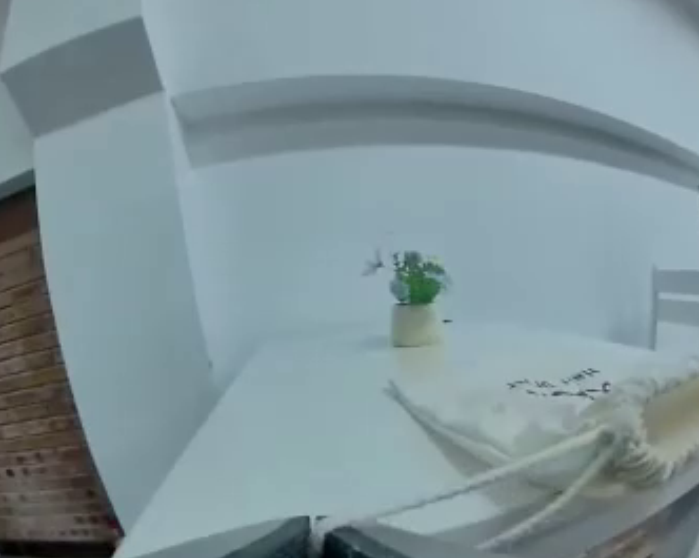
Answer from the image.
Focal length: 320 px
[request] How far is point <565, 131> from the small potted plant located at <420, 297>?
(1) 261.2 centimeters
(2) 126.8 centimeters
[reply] (2)
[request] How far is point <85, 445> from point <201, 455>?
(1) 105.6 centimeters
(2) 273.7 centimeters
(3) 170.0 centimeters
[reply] (1)
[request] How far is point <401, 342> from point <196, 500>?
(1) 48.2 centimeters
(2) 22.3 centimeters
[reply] (1)
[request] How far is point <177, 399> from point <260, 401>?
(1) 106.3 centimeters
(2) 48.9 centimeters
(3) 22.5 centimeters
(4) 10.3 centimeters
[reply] (2)
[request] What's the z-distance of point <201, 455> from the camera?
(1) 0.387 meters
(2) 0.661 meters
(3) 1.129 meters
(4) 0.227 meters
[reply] (4)
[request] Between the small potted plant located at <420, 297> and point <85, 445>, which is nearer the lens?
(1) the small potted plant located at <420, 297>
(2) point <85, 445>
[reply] (1)
